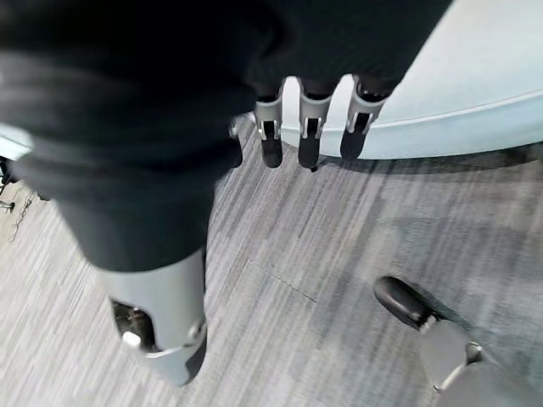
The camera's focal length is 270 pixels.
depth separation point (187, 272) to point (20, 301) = 164 cm
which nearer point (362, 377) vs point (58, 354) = point (362, 377)
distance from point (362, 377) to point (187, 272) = 61 cm
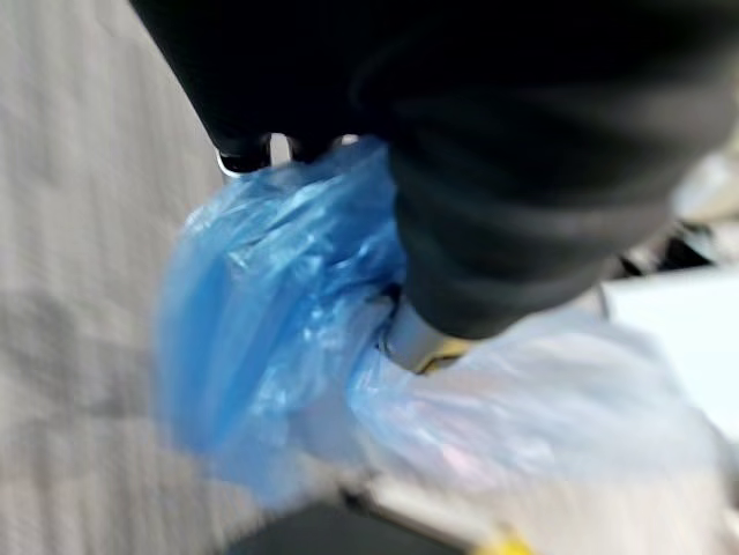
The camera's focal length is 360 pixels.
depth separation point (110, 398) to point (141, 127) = 8 cm
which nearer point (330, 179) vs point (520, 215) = point (520, 215)
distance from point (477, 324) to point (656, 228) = 4 cm
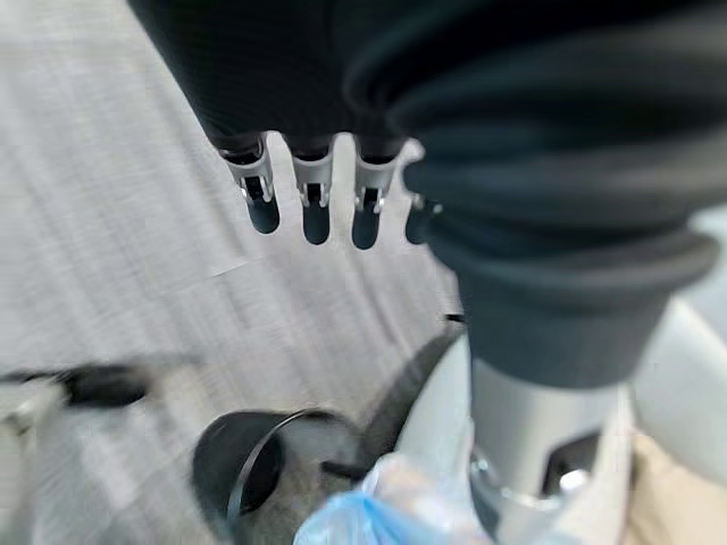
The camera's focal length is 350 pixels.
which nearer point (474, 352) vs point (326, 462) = point (474, 352)
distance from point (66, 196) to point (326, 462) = 61 cm
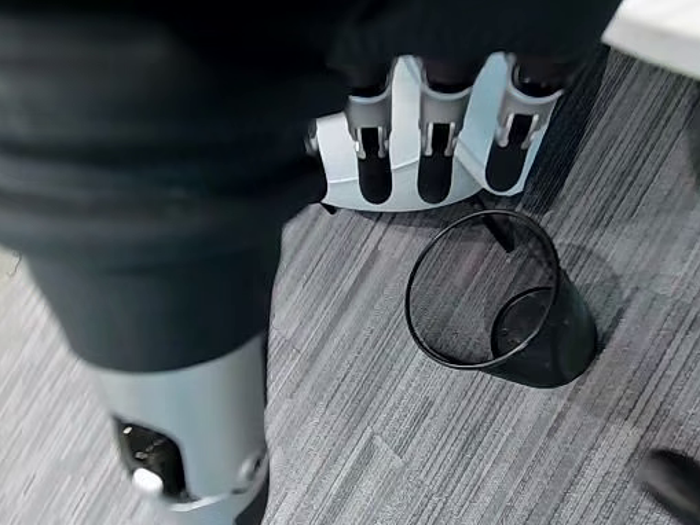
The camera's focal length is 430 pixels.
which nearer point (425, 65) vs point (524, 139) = point (425, 65)
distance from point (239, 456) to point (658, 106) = 86 cm
